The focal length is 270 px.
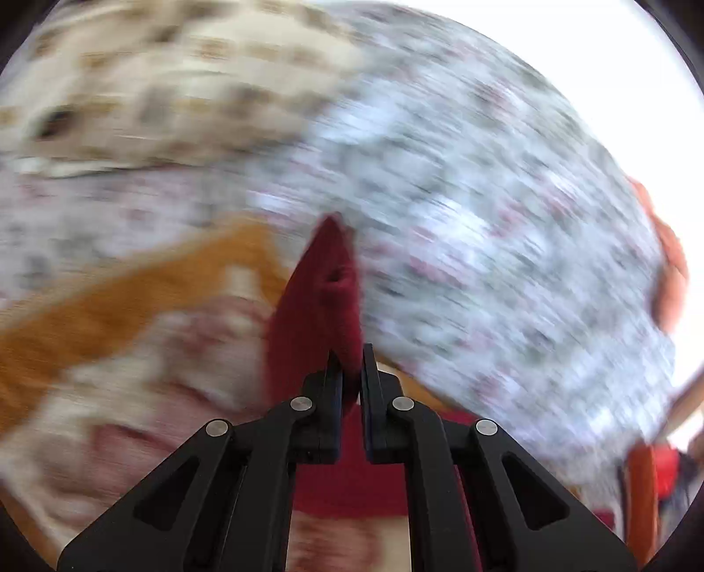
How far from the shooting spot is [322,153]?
334 mm

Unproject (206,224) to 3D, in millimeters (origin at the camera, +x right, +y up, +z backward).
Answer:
(-150, 67, -253)

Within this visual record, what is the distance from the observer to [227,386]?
205 mm

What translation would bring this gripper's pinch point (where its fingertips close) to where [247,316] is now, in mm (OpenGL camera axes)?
(-107, 4, -142)

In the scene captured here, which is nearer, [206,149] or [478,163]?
[206,149]

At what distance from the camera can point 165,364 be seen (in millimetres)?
180

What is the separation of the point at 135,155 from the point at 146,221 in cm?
6.3

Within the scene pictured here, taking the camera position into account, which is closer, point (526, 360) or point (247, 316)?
point (247, 316)

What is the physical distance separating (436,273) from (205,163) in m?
0.318

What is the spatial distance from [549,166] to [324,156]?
350 mm

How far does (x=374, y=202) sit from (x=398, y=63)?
0.234m

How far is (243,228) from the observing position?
0.973ft

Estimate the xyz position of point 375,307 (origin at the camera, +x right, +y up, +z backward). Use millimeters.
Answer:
(36, -27, -375)

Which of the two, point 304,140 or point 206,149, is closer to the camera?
point 206,149

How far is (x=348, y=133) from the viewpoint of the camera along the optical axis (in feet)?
1.088

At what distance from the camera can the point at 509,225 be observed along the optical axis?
0.349 m

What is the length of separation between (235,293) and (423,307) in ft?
0.807

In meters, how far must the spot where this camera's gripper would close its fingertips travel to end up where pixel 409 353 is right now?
0.278

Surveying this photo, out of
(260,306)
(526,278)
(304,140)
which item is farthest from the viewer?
(526,278)

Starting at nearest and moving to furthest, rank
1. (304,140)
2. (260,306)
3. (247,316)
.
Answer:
(247,316) < (260,306) < (304,140)

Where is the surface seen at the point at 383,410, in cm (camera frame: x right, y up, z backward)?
(1.1, -3.7, -7.6)

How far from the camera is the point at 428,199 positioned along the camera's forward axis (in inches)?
13.79

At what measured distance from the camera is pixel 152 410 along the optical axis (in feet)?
0.488

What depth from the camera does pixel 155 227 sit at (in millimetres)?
195

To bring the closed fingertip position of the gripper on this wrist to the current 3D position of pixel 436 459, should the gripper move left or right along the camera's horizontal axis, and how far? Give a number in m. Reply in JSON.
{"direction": "right", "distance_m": 0.021}

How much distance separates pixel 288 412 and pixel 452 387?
0.389 m

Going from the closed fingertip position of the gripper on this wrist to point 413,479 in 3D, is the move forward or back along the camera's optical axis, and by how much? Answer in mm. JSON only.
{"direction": "back", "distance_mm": 81}
